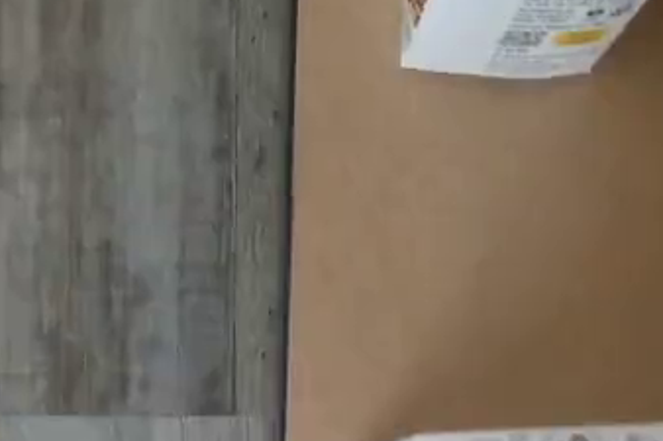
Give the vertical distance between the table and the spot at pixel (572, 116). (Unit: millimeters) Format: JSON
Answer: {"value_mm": 0}
